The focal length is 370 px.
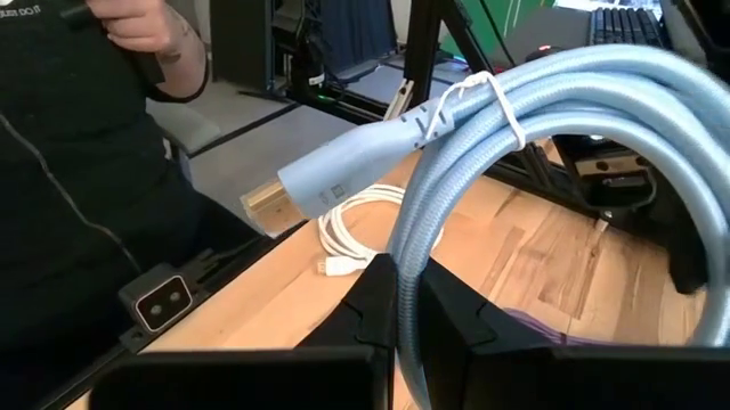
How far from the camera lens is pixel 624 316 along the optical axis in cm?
38.5

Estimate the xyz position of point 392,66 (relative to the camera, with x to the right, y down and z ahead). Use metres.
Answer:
(0.196, -1.325, 3.500)

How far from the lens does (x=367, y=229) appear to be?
0.464m

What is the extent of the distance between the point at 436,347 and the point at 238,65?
10.681 feet

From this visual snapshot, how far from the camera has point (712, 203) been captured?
9.7 centimetres

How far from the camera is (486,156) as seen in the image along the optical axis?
0.303 ft

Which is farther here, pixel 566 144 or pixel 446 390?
pixel 566 144

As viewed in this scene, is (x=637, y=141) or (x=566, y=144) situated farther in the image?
(x=566, y=144)

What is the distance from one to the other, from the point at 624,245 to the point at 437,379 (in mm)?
498

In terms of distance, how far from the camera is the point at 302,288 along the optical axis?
0.389 m

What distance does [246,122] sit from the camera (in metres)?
2.491

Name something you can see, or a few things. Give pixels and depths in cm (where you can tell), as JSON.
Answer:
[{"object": "person", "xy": [103, 136]}, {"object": "tied coil", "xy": [548, 103], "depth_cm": 9.4}]

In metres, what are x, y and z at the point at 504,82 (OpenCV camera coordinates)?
(0.033, -0.031, 0.092)

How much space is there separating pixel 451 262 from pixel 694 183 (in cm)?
33.7

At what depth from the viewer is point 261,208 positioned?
10.1 centimetres

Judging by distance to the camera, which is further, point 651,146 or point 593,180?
point 593,180

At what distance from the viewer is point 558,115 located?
3.74 inches

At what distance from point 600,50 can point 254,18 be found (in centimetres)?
300.2
